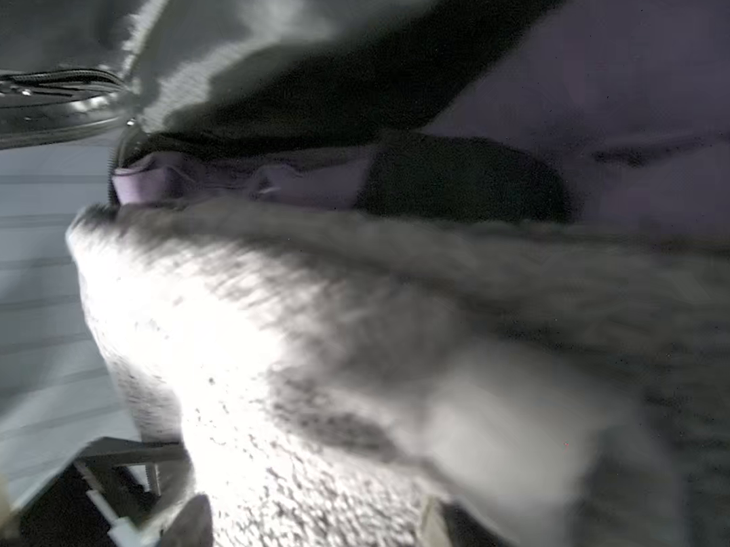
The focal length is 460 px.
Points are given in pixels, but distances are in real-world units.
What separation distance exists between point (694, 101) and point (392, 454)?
0.087 metres

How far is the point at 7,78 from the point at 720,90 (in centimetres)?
28.8

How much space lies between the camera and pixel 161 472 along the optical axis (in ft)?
0.872

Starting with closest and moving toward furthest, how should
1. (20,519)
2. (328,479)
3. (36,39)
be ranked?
(328,479)
(36,39)
(20,519)

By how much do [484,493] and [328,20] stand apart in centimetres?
11.7

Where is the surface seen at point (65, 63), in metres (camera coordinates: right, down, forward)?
(-0.151, -0.099, 0.214)

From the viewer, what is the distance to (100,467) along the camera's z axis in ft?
0.860

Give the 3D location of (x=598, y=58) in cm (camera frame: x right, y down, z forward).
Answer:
(5.1, -4.5, 10.6)

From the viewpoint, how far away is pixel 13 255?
0.618 m

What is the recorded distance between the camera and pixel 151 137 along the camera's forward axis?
0.805 feet

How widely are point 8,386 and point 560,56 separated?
77.5cm

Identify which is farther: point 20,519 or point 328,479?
point 20,519

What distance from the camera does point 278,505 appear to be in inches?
4.55

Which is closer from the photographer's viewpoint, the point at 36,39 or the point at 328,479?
the point at 328,479

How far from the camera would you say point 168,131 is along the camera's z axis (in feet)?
0.754

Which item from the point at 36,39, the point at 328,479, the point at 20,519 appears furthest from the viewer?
the point at 20,519

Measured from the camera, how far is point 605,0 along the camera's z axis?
10.2cm

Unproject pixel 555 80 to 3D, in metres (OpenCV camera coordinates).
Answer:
(0.046, -0.044, 0.116)

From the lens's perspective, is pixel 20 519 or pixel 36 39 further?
pixel 20 519

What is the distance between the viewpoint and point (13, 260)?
61.8cm

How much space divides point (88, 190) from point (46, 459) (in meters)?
0.386

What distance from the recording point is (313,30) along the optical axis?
0.133 metres
